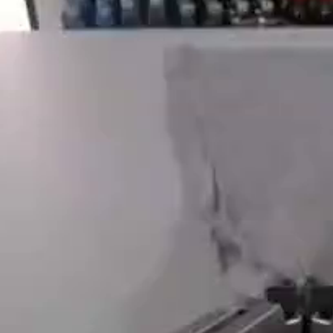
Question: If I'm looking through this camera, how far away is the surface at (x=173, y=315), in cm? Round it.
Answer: 32 cm

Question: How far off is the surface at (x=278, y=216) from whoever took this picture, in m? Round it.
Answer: 0.38 m

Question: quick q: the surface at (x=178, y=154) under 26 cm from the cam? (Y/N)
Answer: N

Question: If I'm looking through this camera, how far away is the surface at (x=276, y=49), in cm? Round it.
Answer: 63 cm

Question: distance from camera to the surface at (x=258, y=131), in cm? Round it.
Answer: 48 cm

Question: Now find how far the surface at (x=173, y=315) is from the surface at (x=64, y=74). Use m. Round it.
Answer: 0.36 m

